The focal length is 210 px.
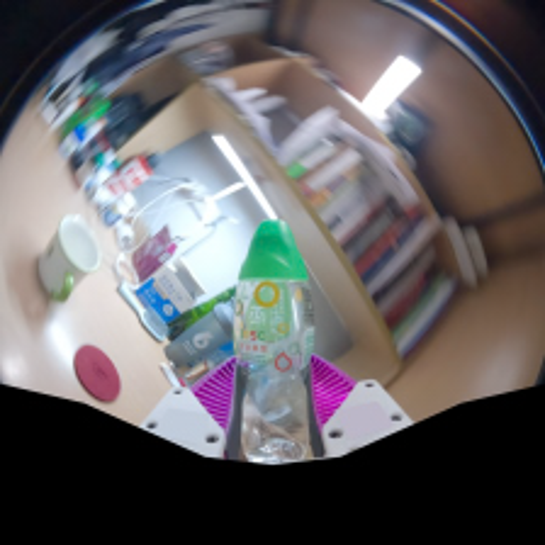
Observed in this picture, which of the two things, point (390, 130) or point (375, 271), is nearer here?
point (375, 271)

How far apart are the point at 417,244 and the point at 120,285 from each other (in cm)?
71.0

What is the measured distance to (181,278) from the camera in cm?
50.4

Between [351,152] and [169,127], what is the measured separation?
585mm

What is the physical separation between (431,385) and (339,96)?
816 millimetres

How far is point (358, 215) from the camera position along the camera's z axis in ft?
1.561

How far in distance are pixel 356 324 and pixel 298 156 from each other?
1.569 ft

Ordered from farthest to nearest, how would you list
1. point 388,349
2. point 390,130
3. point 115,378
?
point 390,130 → point 388,349 → point 115,378

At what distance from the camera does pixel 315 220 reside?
16.52 inches

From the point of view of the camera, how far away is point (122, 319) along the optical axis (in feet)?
1.158

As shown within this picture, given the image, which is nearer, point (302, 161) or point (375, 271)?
point (375, 271)

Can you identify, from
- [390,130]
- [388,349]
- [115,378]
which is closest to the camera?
[115,378]

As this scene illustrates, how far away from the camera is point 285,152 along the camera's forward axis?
446 millimetres

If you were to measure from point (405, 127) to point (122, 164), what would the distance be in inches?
36.25

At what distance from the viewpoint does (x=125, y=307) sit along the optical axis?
38.9 centimetres

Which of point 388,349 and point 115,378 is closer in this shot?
point 115,378

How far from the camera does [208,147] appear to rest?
2.532 feet

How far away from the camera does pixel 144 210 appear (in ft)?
2.331

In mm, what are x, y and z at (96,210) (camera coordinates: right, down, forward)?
(-510, -176, 430)

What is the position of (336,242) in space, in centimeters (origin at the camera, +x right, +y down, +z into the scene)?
(13.2, -6.0, 42.1)

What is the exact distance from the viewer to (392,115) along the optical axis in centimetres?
44.4

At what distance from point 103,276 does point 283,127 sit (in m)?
0.896

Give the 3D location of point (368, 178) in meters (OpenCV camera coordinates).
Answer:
(0.255, -0.246, 0.486)
